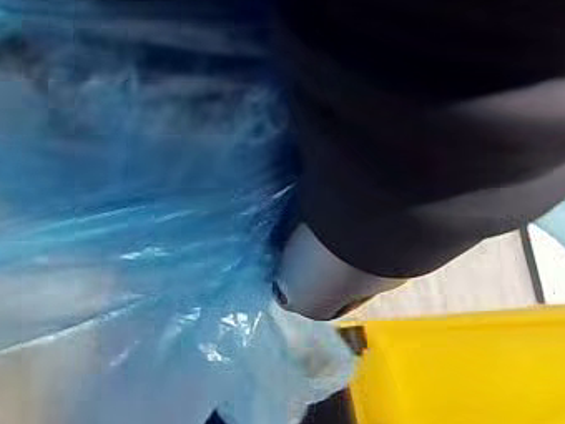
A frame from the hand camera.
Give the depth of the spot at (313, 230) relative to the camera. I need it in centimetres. 8.6 cm
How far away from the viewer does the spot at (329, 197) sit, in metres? 0.080 m
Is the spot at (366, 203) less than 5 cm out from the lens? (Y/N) N
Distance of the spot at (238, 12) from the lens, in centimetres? 8.8 cm
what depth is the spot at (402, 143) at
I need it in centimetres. 6.3 cm
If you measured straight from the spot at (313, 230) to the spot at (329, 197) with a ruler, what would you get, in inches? 0.3 in
